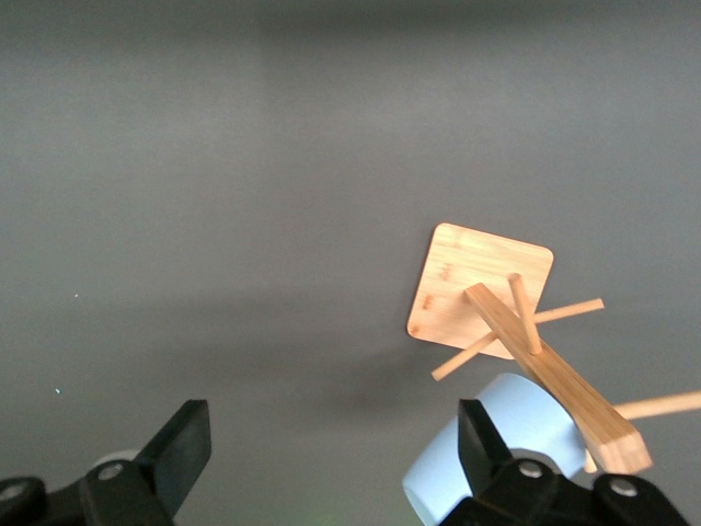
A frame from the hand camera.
camera range to the spot at (x=394, y=198): 0.546 metres.
depth to the spot at (x=173, y=345): 0.593 metres.
the spot at (x=460, y=369) → the spot at (x=674, y=250) length: 0.324 metres.
distance between the spot at (x=324, y=209) and the spot at (x=173, y=345): 0.287 metres.
the spot at (x=674, y=250) distance from viewpoint: 0.557 metres.
